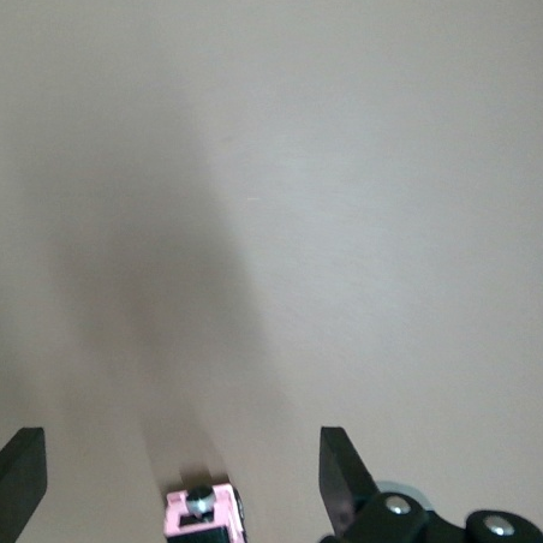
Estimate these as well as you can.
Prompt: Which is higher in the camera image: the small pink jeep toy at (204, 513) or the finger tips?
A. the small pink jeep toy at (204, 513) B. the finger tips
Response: B. the finger tips

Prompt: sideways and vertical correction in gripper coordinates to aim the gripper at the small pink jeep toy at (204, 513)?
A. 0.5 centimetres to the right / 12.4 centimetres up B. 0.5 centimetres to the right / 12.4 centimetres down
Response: B. 0.5 centimetres to the right / 12.4 centimetres down

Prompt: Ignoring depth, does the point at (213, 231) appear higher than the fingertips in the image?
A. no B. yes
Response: B. yes

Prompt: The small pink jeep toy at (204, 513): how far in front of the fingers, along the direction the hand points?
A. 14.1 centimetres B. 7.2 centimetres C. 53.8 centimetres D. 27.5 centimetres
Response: A. 14.1 centimetres

